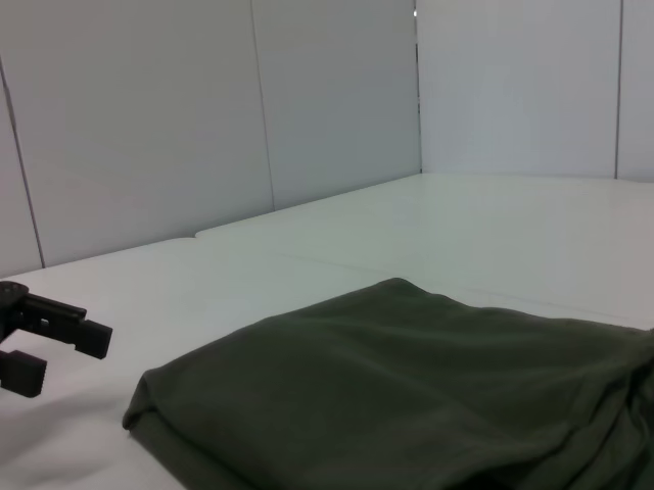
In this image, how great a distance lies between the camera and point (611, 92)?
1049 millimetres

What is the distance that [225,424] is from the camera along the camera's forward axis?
0.340 meters

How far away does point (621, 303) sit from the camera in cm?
51.6

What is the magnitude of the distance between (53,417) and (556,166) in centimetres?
98.3

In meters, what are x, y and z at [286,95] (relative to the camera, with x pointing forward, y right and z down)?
(1.083, -0.081, -0.264)

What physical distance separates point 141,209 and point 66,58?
227 millimetres

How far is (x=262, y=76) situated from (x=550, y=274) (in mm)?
626

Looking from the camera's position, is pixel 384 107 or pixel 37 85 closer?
pixel 37 85

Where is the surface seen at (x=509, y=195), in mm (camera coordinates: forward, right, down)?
(1052, 298, -86)

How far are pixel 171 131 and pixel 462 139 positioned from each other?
0.620 metres

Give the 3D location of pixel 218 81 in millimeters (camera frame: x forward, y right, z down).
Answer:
(981, -181, -261)

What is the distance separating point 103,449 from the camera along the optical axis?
0.372m

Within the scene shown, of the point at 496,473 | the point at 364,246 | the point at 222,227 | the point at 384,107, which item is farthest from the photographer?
the point at 384,107

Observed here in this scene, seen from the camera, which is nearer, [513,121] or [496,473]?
[496,473]

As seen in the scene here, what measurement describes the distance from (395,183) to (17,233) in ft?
2.382

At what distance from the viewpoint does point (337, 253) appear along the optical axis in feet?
2.529

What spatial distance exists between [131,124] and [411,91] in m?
0.645

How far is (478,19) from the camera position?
1.187m

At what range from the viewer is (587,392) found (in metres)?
0.325

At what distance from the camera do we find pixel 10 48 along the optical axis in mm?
768

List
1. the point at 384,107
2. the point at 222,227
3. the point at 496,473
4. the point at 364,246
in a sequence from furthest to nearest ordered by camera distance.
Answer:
the point at 384,107
the point at 222,227
the point at 364,246
the point at 496,473

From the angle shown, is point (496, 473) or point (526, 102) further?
point (526, 102)

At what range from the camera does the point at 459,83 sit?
125.3cm
